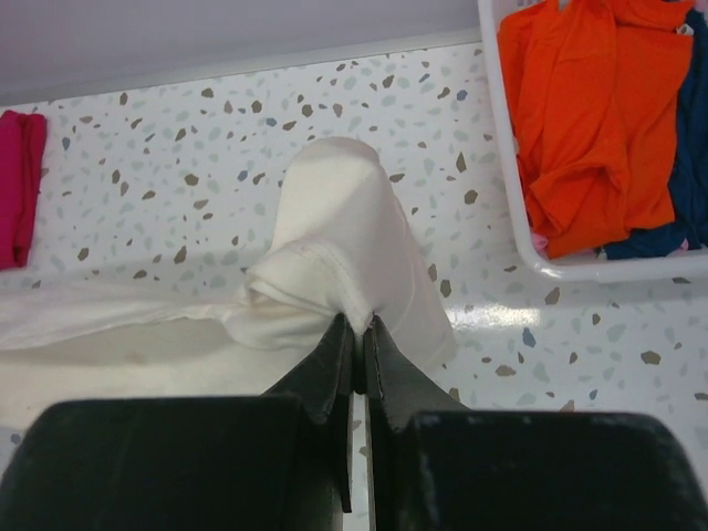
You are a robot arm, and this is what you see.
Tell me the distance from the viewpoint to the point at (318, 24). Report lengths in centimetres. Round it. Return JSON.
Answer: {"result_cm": 55}
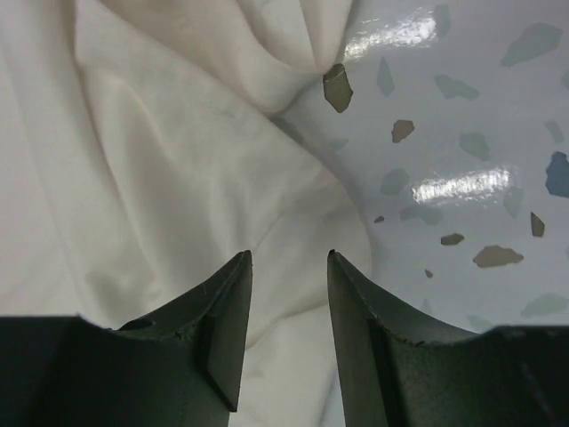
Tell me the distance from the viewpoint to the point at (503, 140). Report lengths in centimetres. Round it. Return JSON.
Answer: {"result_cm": 15}
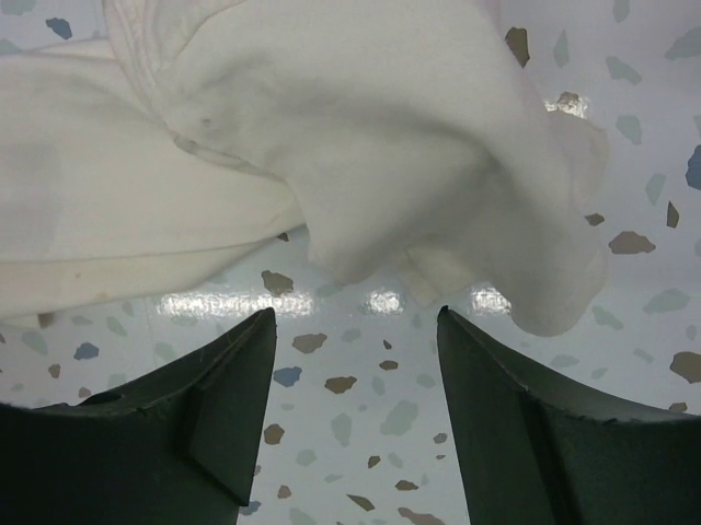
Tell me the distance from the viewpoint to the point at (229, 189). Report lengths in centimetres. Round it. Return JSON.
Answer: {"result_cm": 24}
